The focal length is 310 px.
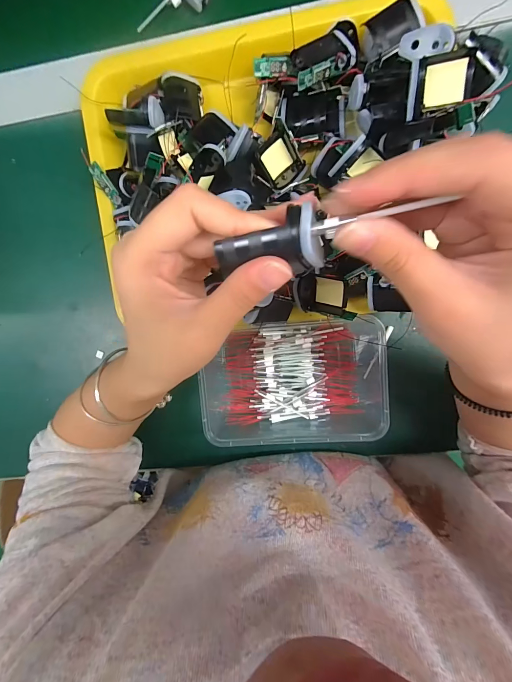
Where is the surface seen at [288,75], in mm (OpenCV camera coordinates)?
(27, -230, 266)

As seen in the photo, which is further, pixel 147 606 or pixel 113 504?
pixel 113 504

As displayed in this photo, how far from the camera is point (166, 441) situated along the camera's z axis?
0.335 m

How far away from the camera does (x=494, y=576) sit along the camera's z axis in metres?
0.188

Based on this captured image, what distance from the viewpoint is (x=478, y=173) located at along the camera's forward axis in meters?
0.089

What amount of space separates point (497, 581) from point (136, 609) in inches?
8.36

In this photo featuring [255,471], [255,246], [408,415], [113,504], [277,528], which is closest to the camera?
[255,246]

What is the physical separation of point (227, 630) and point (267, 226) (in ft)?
0.690

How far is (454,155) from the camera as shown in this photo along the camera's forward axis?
90 mm

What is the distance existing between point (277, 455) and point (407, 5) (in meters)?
0.407

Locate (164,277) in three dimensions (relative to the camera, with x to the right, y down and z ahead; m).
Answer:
(-0.040, -0.028, 0.133)

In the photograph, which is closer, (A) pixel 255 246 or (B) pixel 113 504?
(A) pixel 255 246

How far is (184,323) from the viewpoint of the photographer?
5.46 inches

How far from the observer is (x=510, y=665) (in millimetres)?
144

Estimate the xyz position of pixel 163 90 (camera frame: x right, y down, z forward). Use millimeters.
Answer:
(-86, -233, 282)

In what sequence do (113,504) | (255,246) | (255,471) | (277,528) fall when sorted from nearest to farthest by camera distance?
(255,246), (277,528), (113,504), (255,471)

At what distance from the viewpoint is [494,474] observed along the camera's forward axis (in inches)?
8.92

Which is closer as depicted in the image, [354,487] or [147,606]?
[147,606]

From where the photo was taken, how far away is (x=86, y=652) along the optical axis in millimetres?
169

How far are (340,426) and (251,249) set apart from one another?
237 millimetres

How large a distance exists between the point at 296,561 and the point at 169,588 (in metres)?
0.082

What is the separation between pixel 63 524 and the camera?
8.57 inches

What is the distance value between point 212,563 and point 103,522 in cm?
8.5
